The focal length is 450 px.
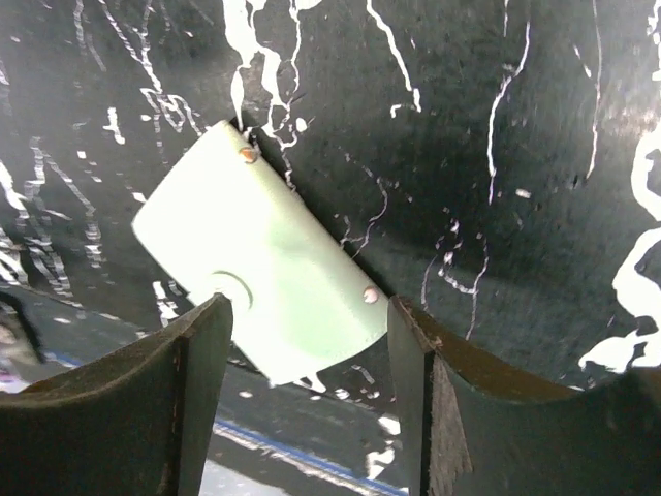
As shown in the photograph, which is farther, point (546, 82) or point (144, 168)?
point (144, 168)

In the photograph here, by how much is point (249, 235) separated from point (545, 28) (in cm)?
12.1

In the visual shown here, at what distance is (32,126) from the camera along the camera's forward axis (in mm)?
217

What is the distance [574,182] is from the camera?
0.453 feet

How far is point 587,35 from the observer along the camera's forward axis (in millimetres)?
118

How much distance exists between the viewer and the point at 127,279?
25.6 centimetres

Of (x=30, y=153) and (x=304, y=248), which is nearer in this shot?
(x=304, y=248)

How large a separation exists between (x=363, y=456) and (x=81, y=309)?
20.5cm

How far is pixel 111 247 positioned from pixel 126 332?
71 mm

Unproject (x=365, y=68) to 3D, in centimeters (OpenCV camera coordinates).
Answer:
(1.1, -5.7, 14.4)

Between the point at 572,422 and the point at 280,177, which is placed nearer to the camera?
the point at 572,422

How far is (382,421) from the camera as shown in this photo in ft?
0.780

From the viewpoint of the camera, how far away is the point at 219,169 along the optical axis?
172mm

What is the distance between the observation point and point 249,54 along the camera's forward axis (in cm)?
15.6

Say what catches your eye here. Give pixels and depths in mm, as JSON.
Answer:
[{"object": "snap", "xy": [257, 253], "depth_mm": 183}]

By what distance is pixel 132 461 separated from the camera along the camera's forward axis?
7.4 cm

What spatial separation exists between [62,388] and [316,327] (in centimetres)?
12.3

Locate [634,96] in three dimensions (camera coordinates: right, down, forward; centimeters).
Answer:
(8.2, -4.1, 12.1)
